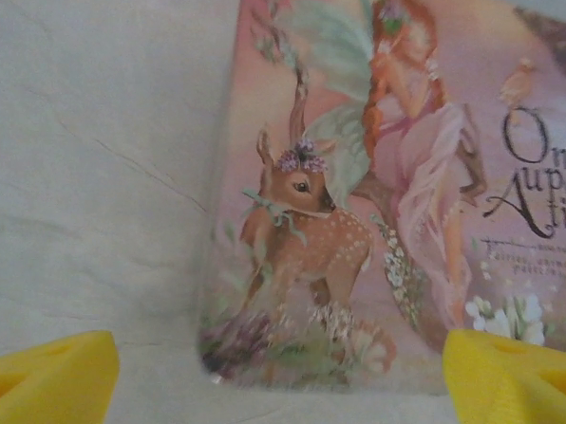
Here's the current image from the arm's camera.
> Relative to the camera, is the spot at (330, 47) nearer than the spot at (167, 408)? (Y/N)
Y.
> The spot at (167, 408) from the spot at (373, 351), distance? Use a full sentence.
The 3D distance between the spot at (167, 408) and the spot at (373, 351) comes to 11.4 centimeters.
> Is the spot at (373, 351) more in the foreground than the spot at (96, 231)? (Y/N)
Y.
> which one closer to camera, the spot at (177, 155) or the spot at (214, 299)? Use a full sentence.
Between the spot at (177, 155) and the spot at (214, 299), the one more in the foreground is the spot at (214, 299).
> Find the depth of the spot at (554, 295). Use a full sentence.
The spot at (554, 295) lies at roughly 15.5 centimeters from the camera.
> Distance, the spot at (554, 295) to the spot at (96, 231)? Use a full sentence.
The spot at (554, 295) and the spot at (96, 231) sit about 21.3 centimeters from each other.
